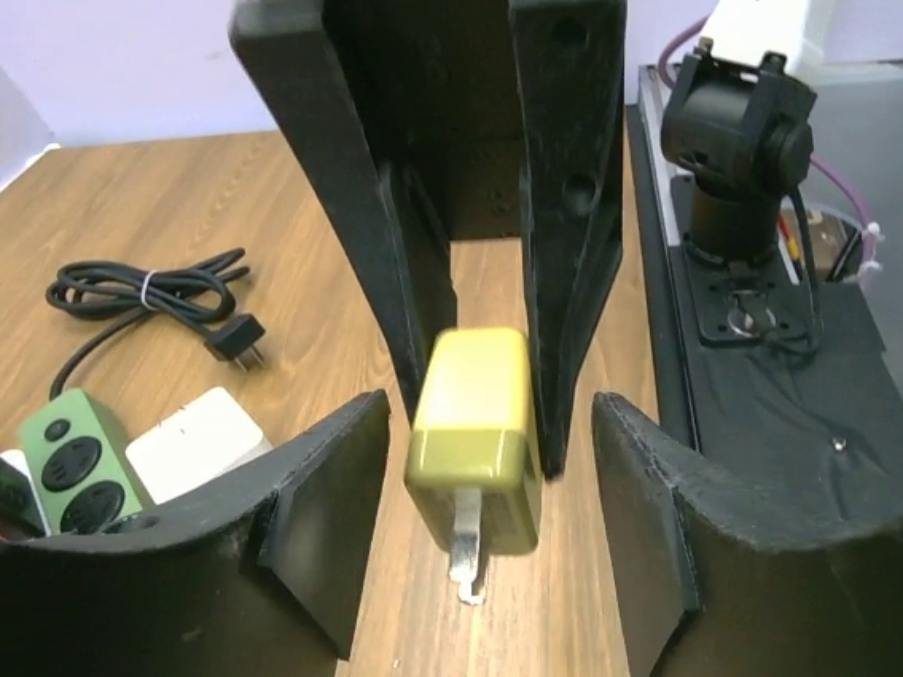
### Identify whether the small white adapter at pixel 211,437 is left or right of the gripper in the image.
left

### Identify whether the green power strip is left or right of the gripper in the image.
left

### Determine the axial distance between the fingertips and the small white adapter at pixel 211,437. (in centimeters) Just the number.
8.6

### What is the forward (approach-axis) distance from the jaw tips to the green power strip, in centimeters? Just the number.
10.7

